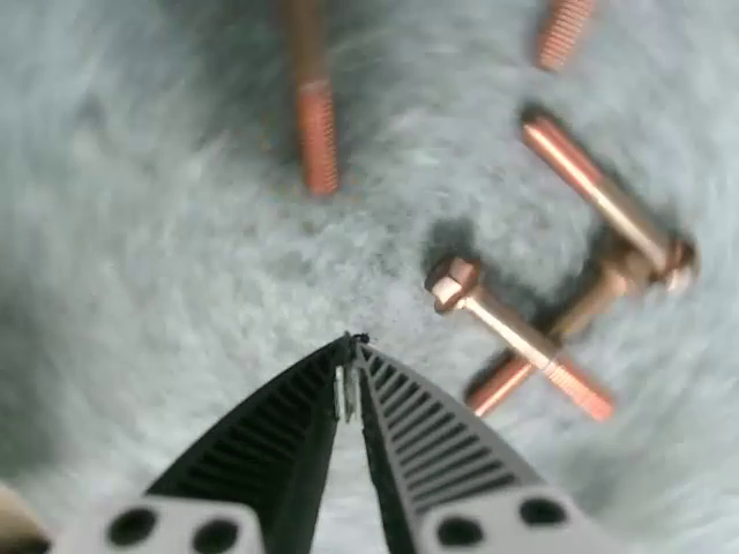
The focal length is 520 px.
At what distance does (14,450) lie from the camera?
0.495 feet

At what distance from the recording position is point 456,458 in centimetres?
8.9

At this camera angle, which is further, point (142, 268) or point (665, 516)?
point (665, 516)

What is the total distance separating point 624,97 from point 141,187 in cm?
14.3

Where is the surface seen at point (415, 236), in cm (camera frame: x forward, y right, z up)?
(15.9, 1.4, 1.2)

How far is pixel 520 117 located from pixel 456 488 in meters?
0.113

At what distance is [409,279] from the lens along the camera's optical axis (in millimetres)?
163

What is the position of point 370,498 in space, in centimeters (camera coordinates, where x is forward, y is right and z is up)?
(18.5, 0.0, -7.9)

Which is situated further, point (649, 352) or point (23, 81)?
point (649, 352)

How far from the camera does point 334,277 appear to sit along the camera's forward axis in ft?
0.515

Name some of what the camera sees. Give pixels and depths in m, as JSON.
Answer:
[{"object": "crossed bolts", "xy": [499, 326], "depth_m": 0.166}]

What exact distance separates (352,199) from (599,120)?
3.17 inches

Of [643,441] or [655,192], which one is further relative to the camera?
[643,441]

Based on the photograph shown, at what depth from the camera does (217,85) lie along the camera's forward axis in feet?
0.441

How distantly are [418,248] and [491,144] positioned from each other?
0.123 feet

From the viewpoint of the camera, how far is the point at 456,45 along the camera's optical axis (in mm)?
145

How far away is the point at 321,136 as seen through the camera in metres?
0.138

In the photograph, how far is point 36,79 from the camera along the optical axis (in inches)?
4.92
